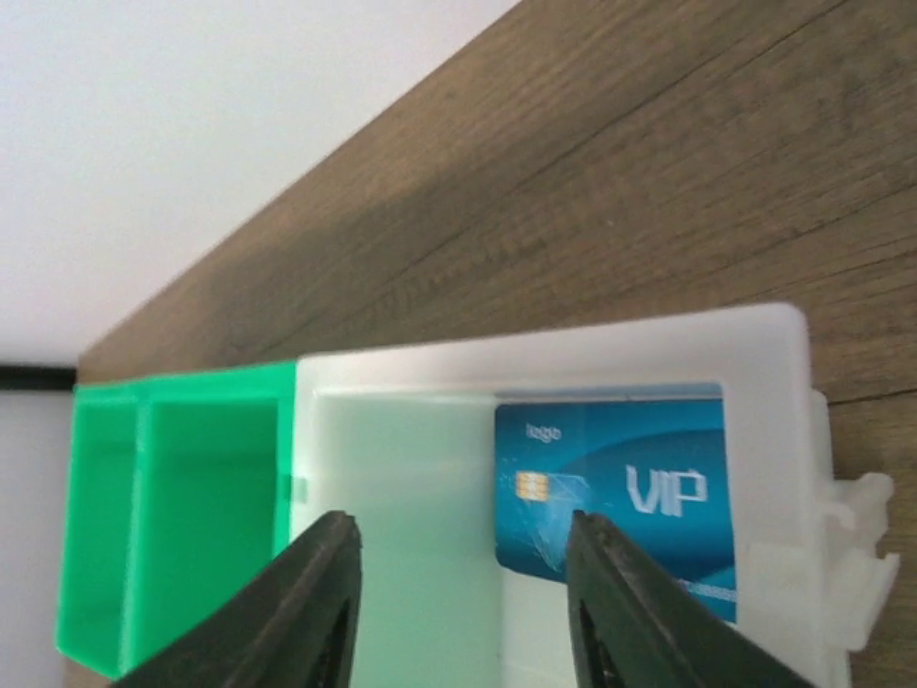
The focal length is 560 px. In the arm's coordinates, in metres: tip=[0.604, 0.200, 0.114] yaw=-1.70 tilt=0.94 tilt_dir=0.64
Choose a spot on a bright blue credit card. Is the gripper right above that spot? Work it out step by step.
Bright blue credit card: at (641, 465)
Going straight down, the gripper lands at: (659, 510)
Offset right in the picture ≈ -0.005 m
Offset up in the picture ≈ 0.012 m
Picture right, in the arm's axes = (cos(yaw), sin(yaw)) = (cos(-1.70), sin(-1.70)) = (-0.129, -0.992)
Picture up, in the arm's axes = (-sin(yaw), cos(yaw)) = (0.992, -0.129)
Move = offset right × picture right + offset up × picture up = -0.005 × (-0.129, -0.992) + 0.012 × (0.992, -0.129) = (0.013, 0.003) m
New position = tip + move = (0.604, 0.200) + (0.013, 0.003) = (0.617, 0.203) m
Length of the move = √(0.013² + 0.003²) = 0.013 m
Lined up (within 0.02 m)? 0.013 < 0.02, so yes
